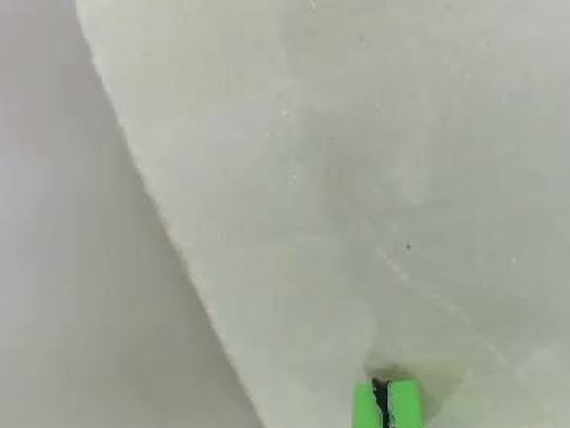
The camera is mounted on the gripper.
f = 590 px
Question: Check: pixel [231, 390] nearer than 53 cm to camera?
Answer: Yes

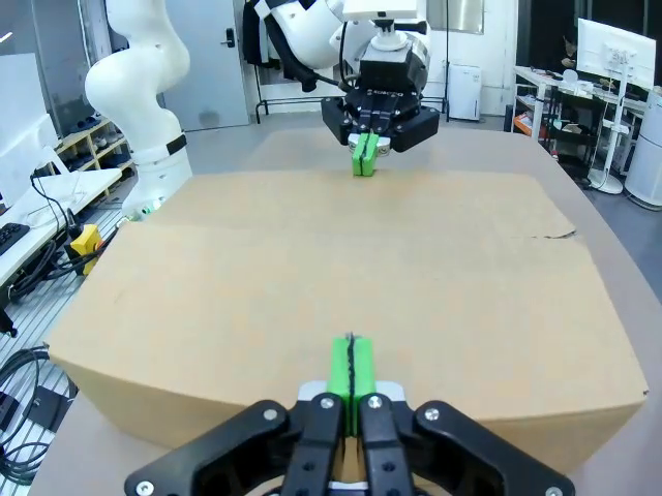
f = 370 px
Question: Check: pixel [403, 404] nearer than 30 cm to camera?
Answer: Yes

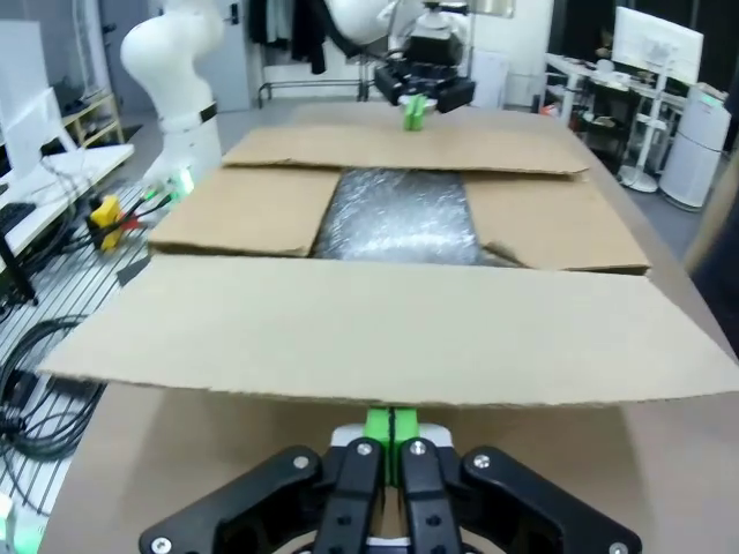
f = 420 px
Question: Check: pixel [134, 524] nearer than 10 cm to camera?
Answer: No

